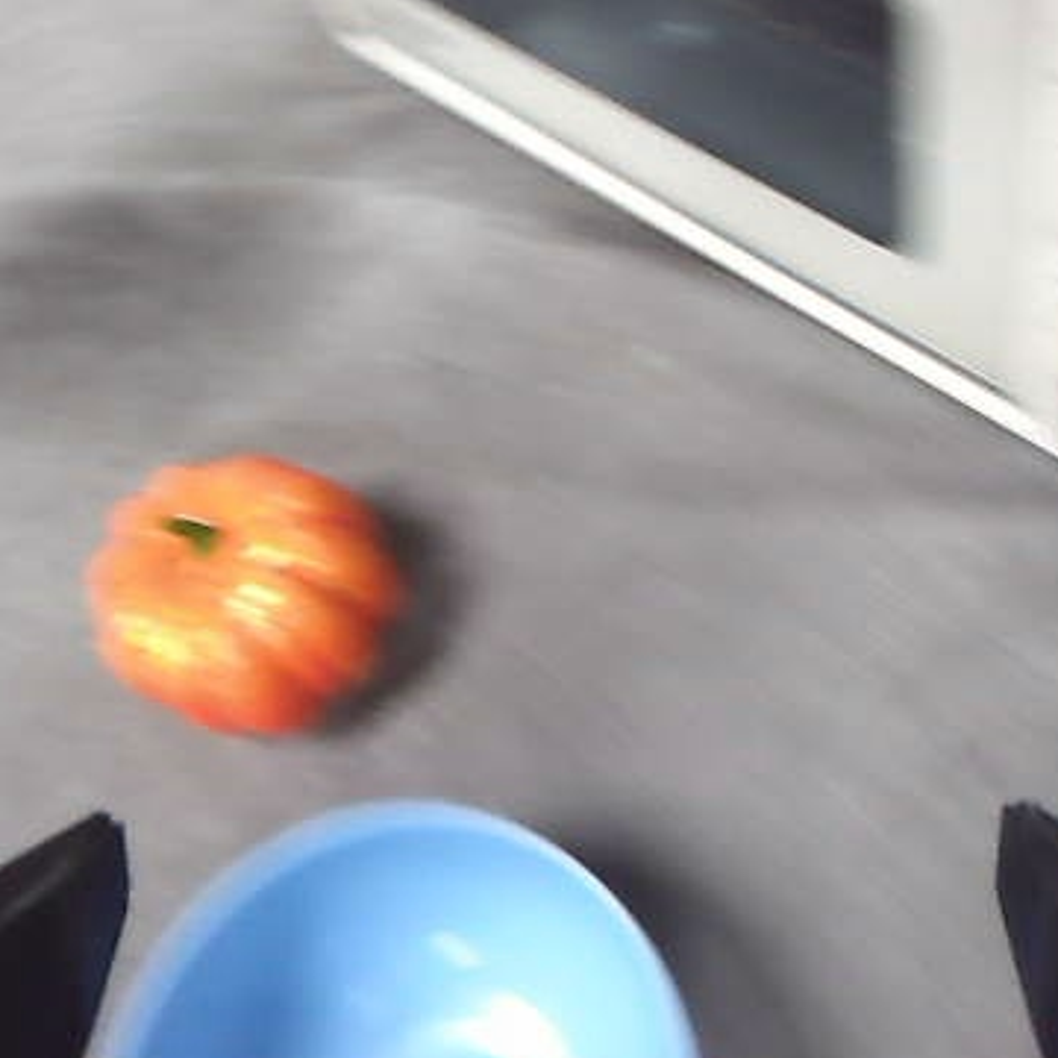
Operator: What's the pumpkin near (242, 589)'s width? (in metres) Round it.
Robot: About 0.09 metres, judging by the image.
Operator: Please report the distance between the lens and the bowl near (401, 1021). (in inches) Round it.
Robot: 14 inches, roughly.
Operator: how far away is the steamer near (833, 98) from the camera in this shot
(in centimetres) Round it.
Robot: About 33 centimetres from the camera.
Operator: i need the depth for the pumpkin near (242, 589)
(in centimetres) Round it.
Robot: It's about 37 centimetres away.
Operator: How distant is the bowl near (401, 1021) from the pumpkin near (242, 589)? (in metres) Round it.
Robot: Around 0.12 metres, point to point.
